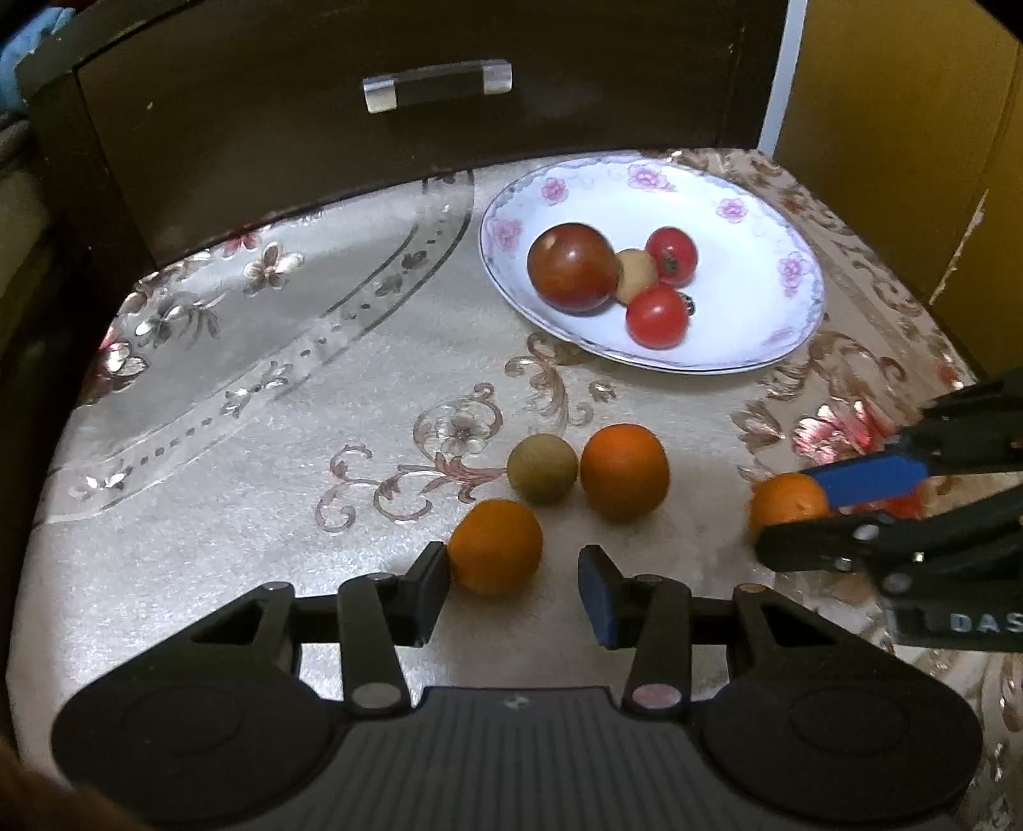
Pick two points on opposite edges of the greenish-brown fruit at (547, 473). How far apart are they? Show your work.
Actual span ~ 2.6 cm
Edges: (518, 444), (568, 494)
Span in pixels = sqrt((568 - 518)**2 + (494 - 444)**2) = 71 px
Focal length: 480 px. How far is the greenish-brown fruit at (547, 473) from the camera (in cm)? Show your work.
Depth = focal length * actual span / span in pixels = 480 * 2.6 / 71 = 17.6 cm
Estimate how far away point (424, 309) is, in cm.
23.5
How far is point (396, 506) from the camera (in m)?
0.18
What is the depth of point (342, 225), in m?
0.27
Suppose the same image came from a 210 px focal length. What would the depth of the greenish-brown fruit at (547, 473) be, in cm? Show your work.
Depth = focal length * actual span / span in pixels = 210 * 2.6 / 71 = 7.7 cm
